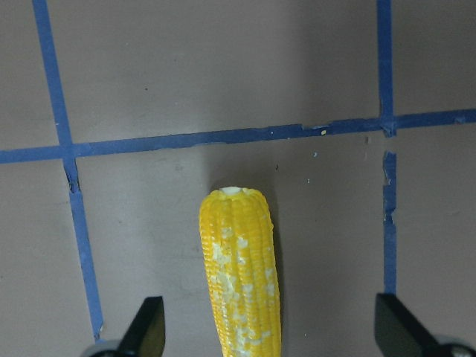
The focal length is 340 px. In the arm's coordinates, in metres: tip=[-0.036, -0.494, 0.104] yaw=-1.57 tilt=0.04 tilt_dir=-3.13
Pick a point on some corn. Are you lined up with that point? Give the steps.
Corn: at (235, 219)
Going straight down, the gripper lands at: (259, 253)
Error right in the picture ≈ -0.015 m
Error up in the picture ≈ 0.023 m
Picture right, in the arm's axes = (cos(yaw), sin(yaw)) = (cos(-1.57), sin(-1.57)) = (0.001, -1.000)
Picture up, in the arm's axes = (-sin(yaw), cos(yaw)) = (1.000, 0.001)
Move = error right × picture right + error up × picture up = -0.015 × (0.001, -1.000) + 0.023 × (1.000, 0.001) = (0.023, 0.015) m
Goal = tip + move = (-0.036, -0.494) + (0.023, 0.015) = (-0.013, -0.479) m
Length of the move = √(0.023² + 0.015²) = 0.027 m
Lined up (within 0.02 m)? 0.027 ≥ 0.02, so no
